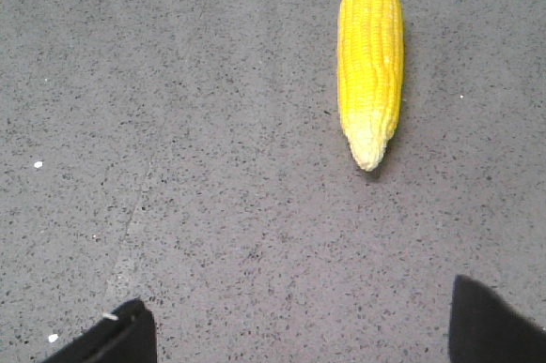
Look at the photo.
How far away from the fingertips is the corn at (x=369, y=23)? I need it in cm.
29.1 centimetres.
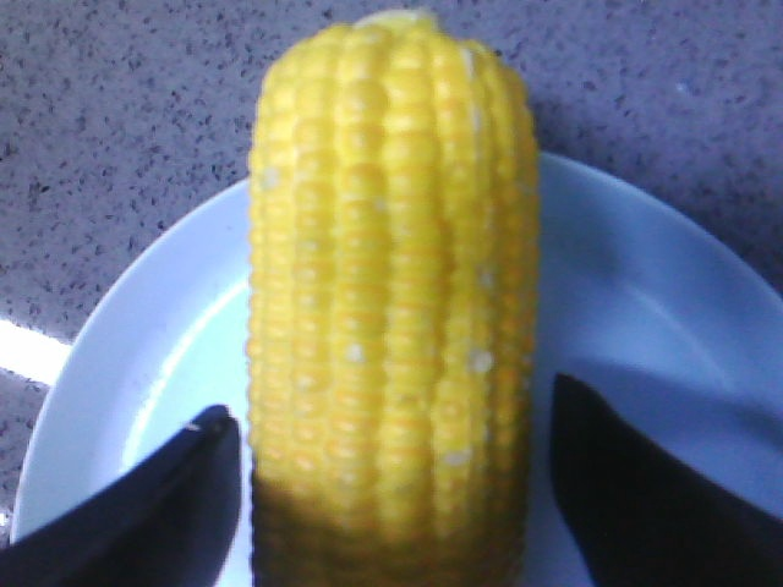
How far away from the fingertips is the corn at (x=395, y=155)? I need it in cm.
5.8 centimetres.
